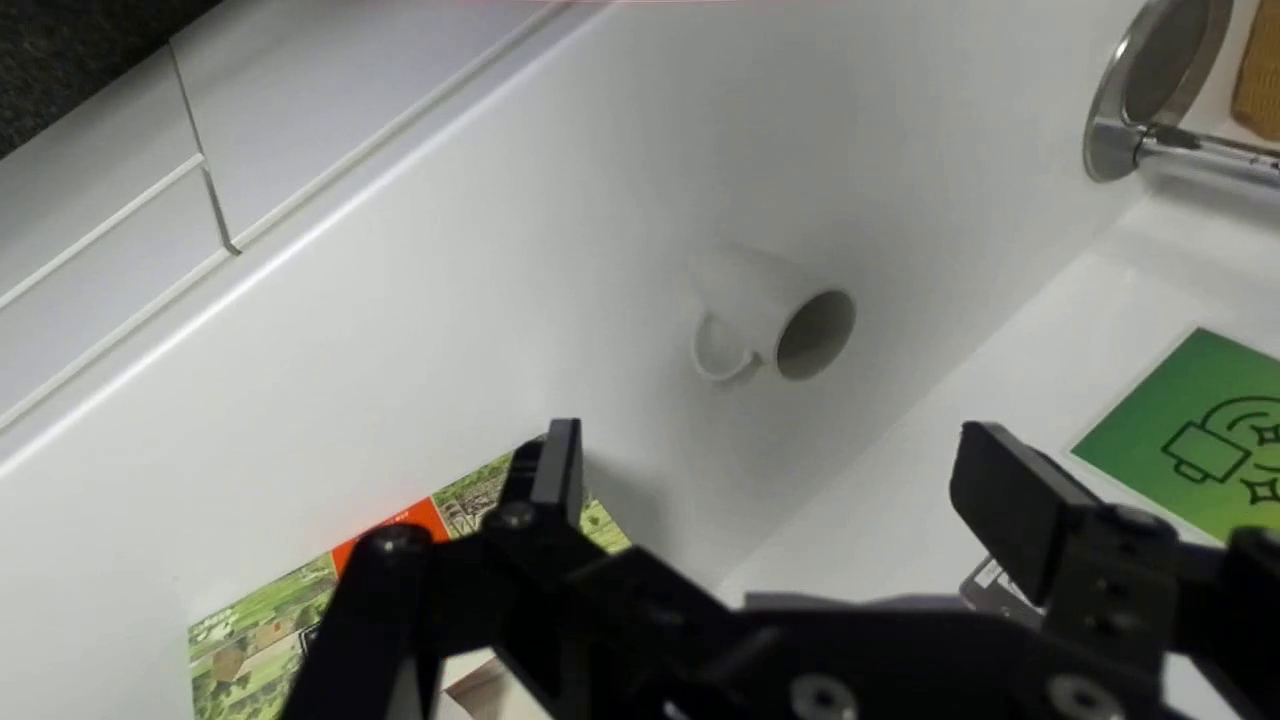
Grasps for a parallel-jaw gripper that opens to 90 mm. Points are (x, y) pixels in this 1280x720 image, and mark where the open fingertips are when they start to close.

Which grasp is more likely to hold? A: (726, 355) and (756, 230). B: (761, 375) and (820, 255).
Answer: B

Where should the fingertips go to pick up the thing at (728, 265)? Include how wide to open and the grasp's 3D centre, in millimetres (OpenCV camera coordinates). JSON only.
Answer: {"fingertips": [[755, 377], [825, 256]], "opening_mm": 89, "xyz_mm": [95, -28, 466]}

